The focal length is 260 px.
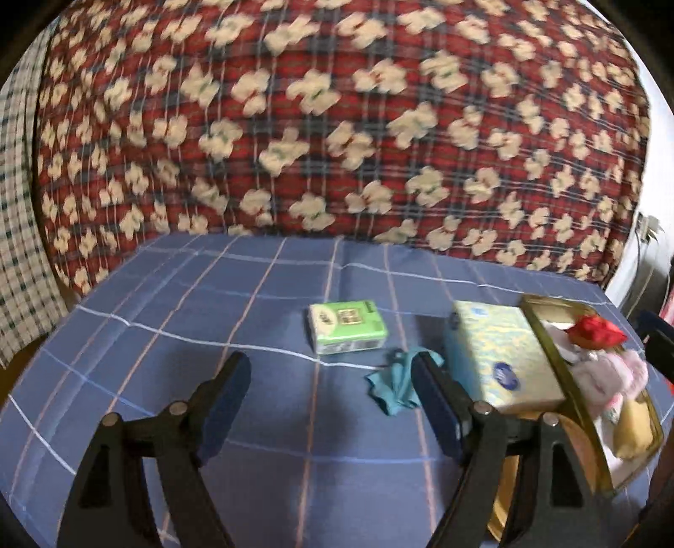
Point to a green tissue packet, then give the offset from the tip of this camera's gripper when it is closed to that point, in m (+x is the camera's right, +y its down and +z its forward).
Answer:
[348,327], offset (0.017, 0.002, 0.108)

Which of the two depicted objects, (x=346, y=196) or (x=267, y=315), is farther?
(x=346, y=196)

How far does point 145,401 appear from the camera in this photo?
16.6 cm

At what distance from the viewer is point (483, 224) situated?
1.410 ft

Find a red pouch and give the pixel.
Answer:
(596,331)

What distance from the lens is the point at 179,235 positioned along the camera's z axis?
1.478ft

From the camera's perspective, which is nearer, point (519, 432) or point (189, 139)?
point (519, 432)

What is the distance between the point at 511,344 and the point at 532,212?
40.4 centimetres

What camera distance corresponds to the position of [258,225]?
0.451 meters

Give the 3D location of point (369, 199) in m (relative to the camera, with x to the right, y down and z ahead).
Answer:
(0.065, -0.147, 0.405)

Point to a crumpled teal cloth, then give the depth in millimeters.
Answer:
(394, 386), 199 millimeters

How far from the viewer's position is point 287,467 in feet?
0.481

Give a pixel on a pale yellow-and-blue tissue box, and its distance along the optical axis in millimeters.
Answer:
(501, 356), 175 millimeters

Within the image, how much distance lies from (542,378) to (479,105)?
0.405 metres

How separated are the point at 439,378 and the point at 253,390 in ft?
0.529

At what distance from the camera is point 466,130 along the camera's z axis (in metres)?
0.319

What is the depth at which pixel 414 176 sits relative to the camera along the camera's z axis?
37.8cm

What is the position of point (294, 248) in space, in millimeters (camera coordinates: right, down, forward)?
(-59, -66, 423)

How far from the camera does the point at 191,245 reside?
0.415 metres

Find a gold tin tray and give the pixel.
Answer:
(556,363)

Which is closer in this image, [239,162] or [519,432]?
[519,432]

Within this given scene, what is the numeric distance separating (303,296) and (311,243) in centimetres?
15.4
